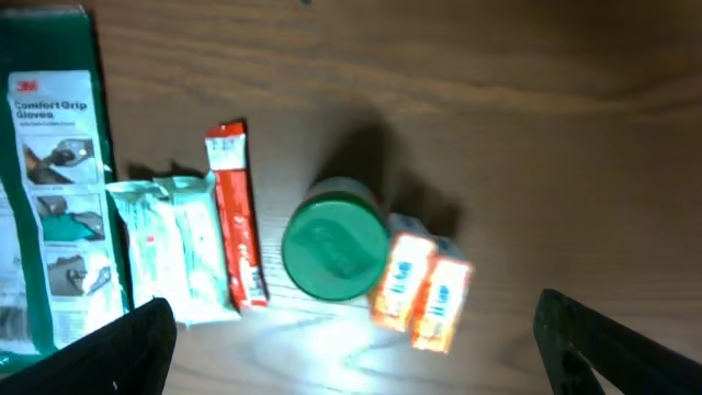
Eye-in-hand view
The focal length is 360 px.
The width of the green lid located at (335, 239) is 6 cm.
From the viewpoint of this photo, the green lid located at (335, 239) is 21 cm away.
